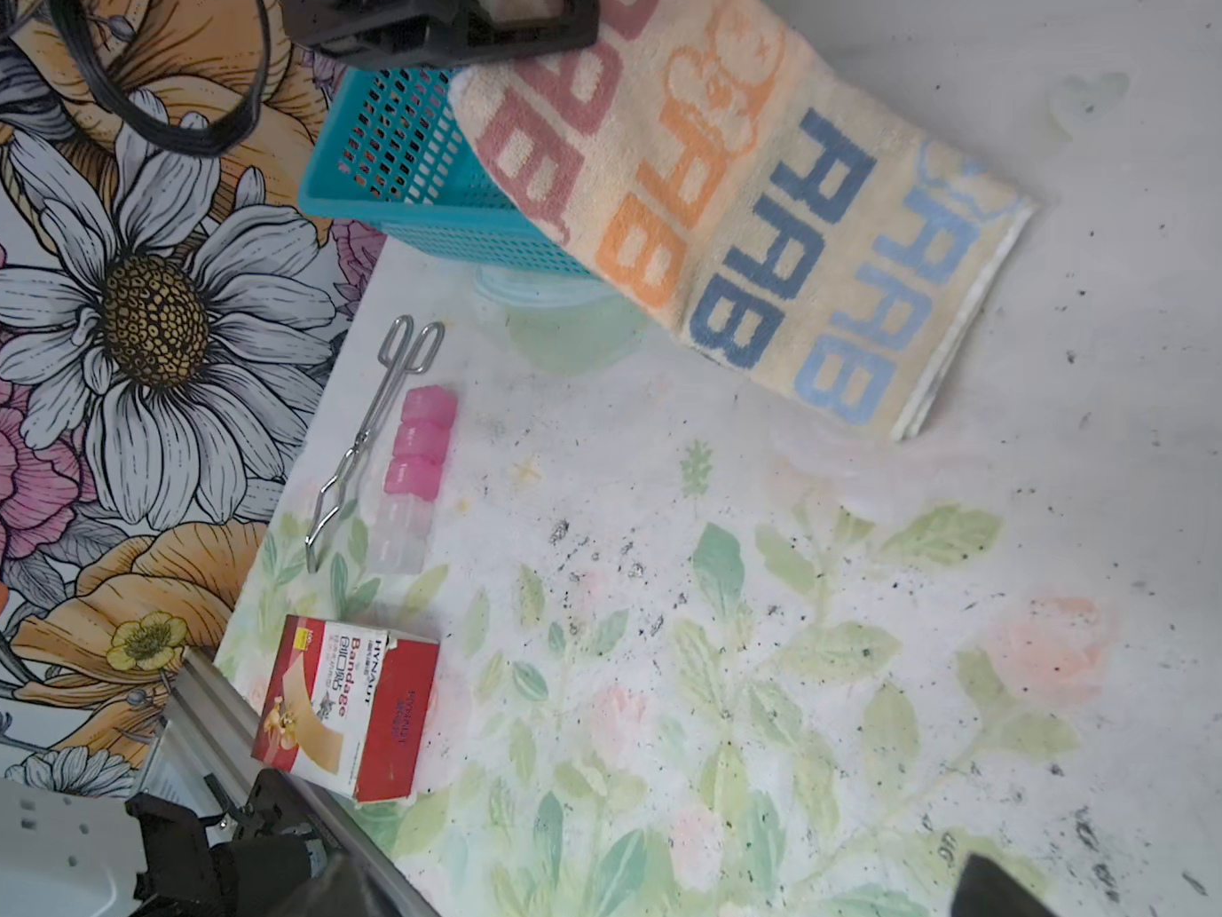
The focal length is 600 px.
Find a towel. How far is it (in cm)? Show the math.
Pixel: (773, 213)
Edge pixels: (566, 53), (956, 347)
Size in the image = √((956 - 566)² + (347 - 53)²) = 488 px
True size ≈ 21.6 cm
Depth = focal length · true size / size in the image = 600 · 21.6 / 488 = 26.6 cm
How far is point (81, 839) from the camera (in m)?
0.279
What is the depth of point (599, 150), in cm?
25.6
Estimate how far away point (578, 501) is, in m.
0.404
